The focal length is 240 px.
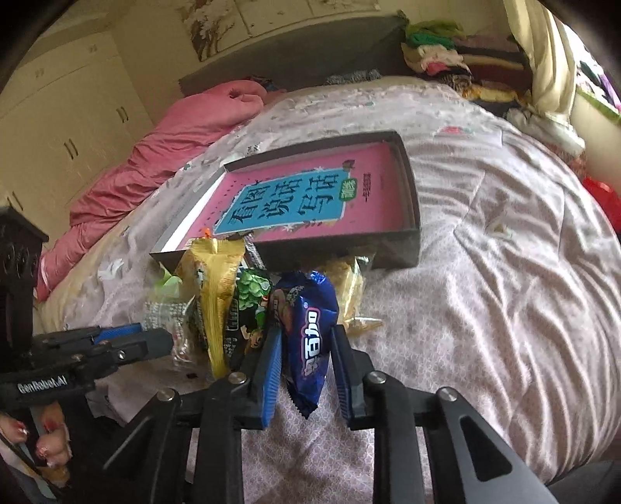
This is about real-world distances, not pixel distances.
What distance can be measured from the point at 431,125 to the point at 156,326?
21.03 inches

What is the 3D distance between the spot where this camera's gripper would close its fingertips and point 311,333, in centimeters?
1.9

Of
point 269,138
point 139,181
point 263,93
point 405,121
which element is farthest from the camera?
point 263,93

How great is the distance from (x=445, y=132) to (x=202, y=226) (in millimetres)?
446

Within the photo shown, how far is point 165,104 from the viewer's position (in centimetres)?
183.7

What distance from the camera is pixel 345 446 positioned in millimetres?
109

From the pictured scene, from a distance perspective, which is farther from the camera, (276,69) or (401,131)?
(276,69)

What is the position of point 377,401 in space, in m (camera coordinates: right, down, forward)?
(0.023, 0.043, 0.069)

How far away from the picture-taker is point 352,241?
0.169 meters

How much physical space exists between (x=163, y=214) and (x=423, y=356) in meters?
0.477

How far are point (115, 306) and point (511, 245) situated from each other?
46.5 cm

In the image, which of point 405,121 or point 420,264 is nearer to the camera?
point 420,264

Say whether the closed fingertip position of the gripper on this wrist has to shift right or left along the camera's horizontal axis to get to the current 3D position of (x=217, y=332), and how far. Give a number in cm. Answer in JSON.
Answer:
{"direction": "left", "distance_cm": 5.8}

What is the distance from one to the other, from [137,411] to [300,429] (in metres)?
0.169

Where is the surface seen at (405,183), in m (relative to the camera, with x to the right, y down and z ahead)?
(0.103, -0.093, 0.225)

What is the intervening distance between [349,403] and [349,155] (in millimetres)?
329

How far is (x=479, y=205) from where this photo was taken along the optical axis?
19.9cm

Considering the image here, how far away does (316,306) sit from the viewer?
0.115 m

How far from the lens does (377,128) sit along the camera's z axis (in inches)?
16.22

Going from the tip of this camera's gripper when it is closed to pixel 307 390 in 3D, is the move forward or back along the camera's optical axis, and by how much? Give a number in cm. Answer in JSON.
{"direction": "back", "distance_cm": 2.0}

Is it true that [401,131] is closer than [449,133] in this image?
No

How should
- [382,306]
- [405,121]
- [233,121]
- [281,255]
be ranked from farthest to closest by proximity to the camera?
[233,121] > [405,121] > [281,255] > [382,306]

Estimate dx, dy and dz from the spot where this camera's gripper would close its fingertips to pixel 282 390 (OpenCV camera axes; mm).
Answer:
(-18, 43, 15)

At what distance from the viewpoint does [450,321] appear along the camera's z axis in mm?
135

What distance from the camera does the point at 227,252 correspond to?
157 millimetres

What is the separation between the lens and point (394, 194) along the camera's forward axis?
0.229 metres

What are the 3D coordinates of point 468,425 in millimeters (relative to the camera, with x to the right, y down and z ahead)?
(51, 49, 50)
